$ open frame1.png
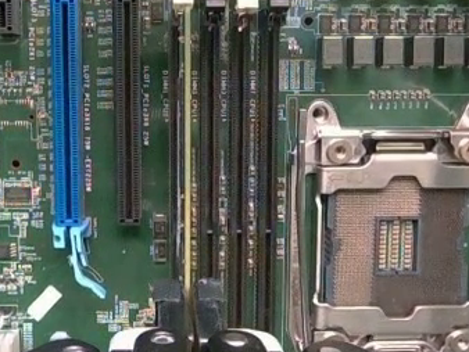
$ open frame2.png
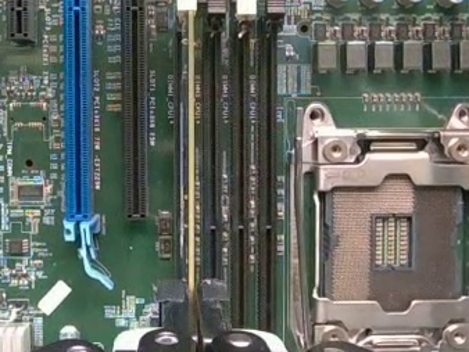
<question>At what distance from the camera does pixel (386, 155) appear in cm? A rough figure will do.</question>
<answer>~21 cm</answer>
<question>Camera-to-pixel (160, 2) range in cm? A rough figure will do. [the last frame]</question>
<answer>~20 cm</answer>
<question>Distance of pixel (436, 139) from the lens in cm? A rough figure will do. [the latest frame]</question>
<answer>~21 cm</answer>
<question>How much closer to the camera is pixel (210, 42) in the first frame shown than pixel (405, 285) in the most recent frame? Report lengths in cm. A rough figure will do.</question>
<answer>3 cm</answer>
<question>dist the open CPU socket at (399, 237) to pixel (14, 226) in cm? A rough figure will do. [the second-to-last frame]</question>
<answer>~14 cm</answer>
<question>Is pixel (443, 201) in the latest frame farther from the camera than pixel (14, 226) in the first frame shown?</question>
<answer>yes</answer>
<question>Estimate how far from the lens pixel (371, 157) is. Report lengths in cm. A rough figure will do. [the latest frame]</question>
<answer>~21 cm</answer>
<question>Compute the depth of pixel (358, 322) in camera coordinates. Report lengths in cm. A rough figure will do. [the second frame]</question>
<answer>~22 cm</answer>
